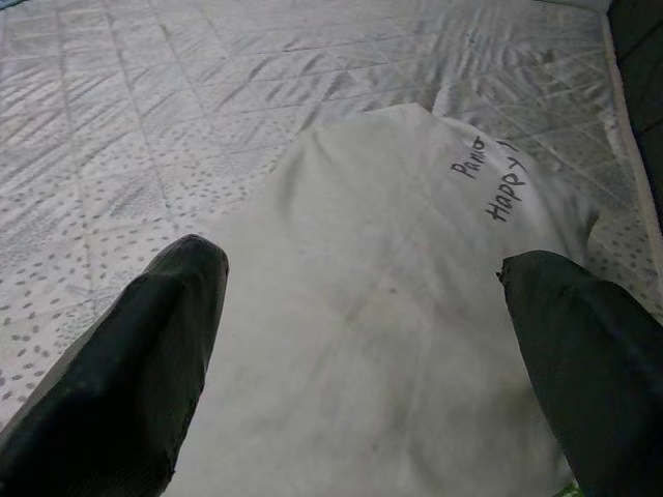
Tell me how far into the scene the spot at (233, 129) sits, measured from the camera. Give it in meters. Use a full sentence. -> Along the camera's viewing axis, the spot at (233, 129) is 0.653 m out.
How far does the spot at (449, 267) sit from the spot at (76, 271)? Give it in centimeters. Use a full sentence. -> A string stretched from the spot at (76, 271) to the spot at (449, 267) would measure 40.3 cm.
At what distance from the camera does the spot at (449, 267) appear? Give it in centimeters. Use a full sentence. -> The estimated depth of the spot at (449, 267) from the camera is 29.1 cm.
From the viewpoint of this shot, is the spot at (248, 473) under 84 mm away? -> No.
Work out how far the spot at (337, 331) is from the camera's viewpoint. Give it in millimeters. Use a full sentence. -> Measured from the camera, the spot at (337, 331) is 248 mm away.
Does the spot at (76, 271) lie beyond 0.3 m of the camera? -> Yes.
